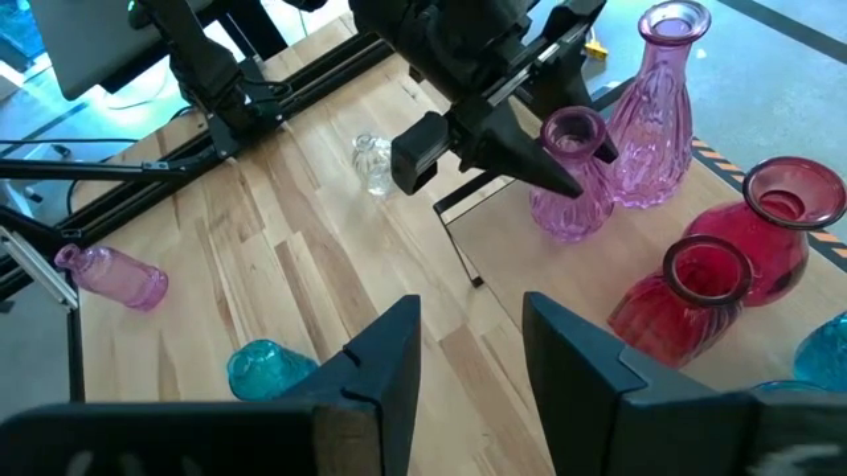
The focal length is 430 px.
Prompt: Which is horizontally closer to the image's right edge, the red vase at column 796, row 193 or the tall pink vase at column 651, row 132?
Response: the red vase

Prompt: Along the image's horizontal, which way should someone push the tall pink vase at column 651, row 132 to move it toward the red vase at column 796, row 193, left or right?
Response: right

